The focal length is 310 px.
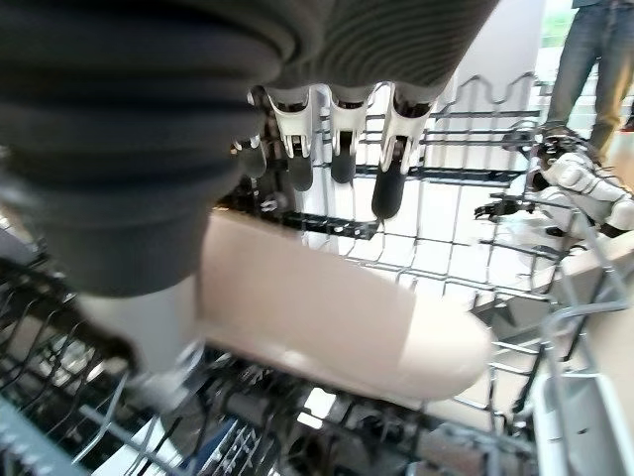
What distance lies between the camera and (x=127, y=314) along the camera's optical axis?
0.08 metres

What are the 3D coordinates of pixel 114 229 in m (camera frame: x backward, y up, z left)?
(-0.063, 0.005, 0.037)

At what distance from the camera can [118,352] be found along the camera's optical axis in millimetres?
83

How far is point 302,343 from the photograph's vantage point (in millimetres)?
109

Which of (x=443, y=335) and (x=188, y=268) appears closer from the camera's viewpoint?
(x=188, y=268)

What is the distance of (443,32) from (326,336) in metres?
0.09

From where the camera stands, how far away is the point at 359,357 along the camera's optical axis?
0.406 feet

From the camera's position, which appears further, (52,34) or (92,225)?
(92,225)

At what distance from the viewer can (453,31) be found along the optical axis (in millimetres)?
71

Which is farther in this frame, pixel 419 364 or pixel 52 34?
pixel 419 364

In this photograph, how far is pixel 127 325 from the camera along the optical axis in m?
0.08

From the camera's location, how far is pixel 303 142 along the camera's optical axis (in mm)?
164

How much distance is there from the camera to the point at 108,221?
6.1cm

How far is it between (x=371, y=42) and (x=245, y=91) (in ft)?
0.11

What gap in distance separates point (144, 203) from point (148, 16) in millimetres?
31

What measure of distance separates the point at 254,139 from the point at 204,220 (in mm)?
85

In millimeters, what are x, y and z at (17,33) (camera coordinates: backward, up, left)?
(-38, 27, 36)
